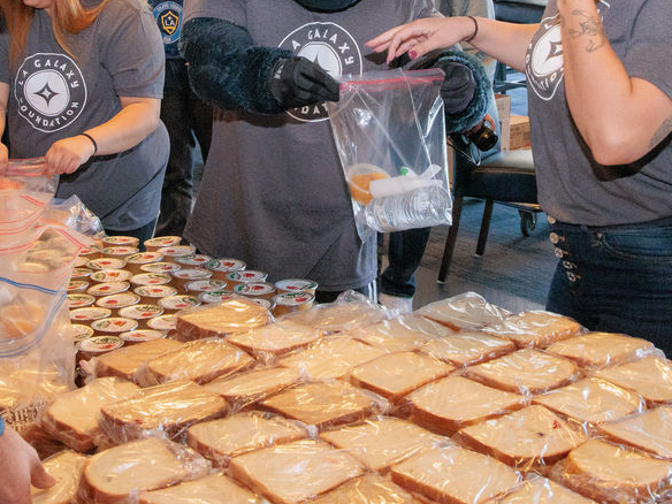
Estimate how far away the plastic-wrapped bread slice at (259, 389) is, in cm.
143.0
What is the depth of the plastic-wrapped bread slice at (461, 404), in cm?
135.8
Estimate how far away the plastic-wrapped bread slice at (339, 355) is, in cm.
151.5
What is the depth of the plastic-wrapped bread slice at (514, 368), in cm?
144.2
